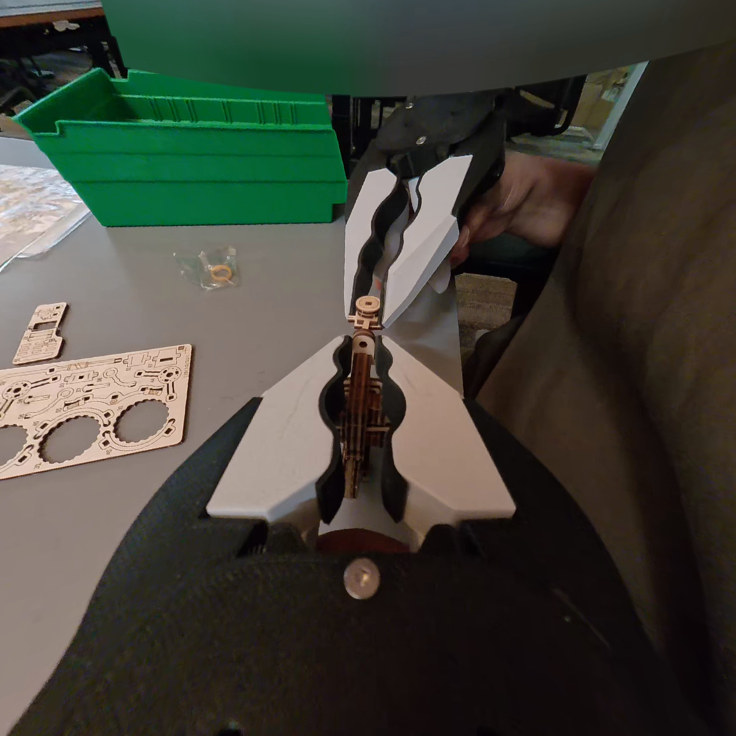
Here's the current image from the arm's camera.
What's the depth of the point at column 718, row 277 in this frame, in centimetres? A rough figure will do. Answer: 14
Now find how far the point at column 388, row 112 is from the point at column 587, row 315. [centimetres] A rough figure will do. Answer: 337
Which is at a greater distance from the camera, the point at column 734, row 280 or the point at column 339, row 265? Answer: point at column 339, row 265
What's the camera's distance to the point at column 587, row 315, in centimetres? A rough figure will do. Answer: 21
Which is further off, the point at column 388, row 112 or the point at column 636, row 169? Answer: point at column 388, row 112
